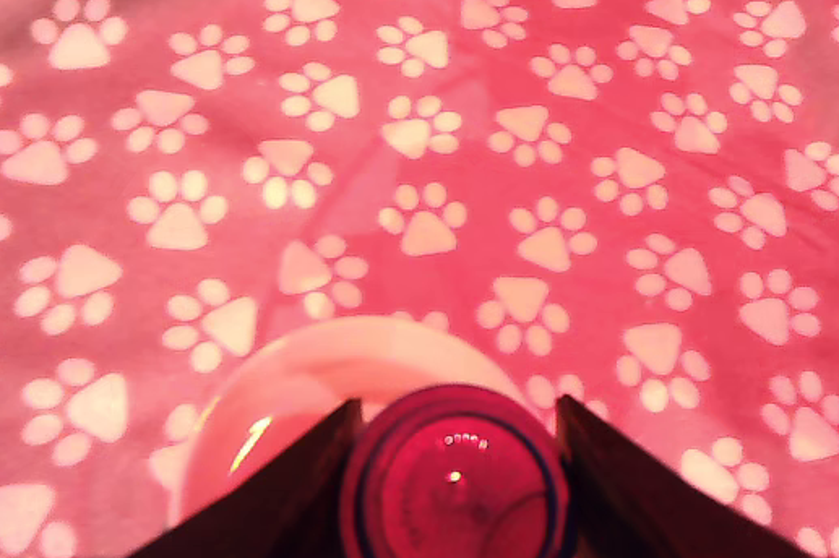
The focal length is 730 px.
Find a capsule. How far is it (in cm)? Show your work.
Position in the image: (455, 510)
Edge pixels: (338, 512), (570, 512)
Span in the image = 570 - 338 = 232 px
Physical span ≈ 3.3 cm
Depth = focal length × physical span / span in the image = 730 × 3.3 / 232 = 10.4 cm
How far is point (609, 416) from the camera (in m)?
0.252
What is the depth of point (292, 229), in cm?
26.8
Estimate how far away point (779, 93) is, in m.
0.331
